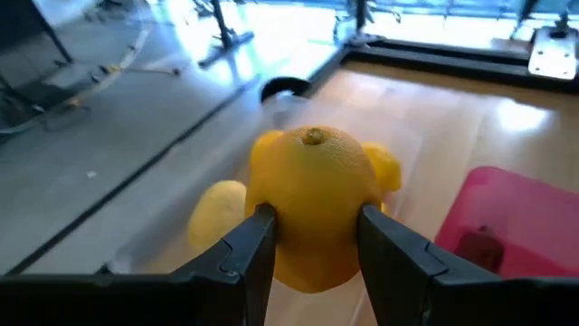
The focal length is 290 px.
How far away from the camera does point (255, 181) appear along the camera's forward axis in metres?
0.111

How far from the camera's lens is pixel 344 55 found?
1.734 ft

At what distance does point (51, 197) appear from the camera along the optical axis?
162.7 cm

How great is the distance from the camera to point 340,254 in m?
0.104

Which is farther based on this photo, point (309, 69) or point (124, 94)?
point (124, 94)

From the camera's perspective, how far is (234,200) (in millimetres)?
270

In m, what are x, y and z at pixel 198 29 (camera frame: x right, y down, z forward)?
(-1.031, -1.502, 3.207)

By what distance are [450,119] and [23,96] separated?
9.922 ft

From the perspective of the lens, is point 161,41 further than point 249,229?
Yes

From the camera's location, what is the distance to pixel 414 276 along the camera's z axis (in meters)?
0.064

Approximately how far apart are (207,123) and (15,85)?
1.796m

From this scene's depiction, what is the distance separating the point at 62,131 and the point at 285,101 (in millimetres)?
2356

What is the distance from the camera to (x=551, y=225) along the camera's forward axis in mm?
231

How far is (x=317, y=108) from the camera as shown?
0.434m

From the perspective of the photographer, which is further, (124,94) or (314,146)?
(124,94)

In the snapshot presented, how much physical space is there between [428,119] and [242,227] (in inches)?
14.89

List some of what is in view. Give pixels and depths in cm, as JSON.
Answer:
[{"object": "lemon", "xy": [314, 204], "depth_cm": 9.8}]

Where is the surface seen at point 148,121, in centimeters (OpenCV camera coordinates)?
(-100.7, -31.1, 205.0)
